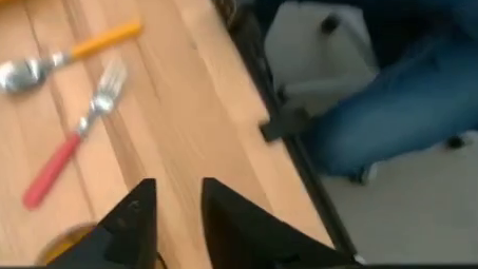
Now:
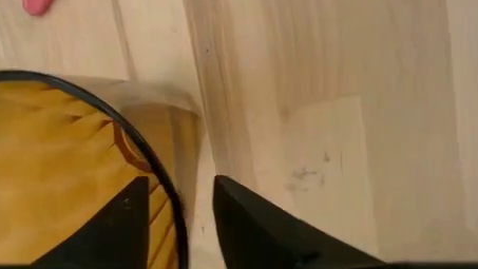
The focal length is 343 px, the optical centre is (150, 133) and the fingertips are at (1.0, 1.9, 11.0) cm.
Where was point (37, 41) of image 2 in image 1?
[30, 225]
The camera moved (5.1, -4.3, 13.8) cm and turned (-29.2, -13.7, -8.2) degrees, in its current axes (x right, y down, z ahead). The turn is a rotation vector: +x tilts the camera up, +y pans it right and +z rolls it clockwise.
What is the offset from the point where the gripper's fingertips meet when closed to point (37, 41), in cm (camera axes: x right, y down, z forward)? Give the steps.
In image 1: (30, 225)
Lens distortion: small
Corrected for the turn = (30, 225) rotated by (29.2, 13.7, 8.2) degrees = (119, 34)
Parallax in x = 119 - 37 = 82 px
Pixels from centre = 119 - 150 = -31 px
Depth = (focal length * move right - pixels from centre * move ahead) / parallax = (343 * 5.1 - (-31) * 13.8) / 82 = (1749.3 - (-427.8)) / 82 = 2177.1 / 82 = 26.5 cm
Right of the camera = (x - centre x) * depth / focal length = (37 - 150) * 26.5 / 343 = -8.7 cm
Down from the camera = (y - centre y) * depth / focal length = (41 - 133) * 26.5 / 343 = -7.1 cm
Offset = (right, down, depth) - fingertips = (-8.7, -7.1, 26.5) - (1.0, 1.9, 11.0) = (-9.7, -9.0, 15.5) cm
Is that point where the fingertips would close? no
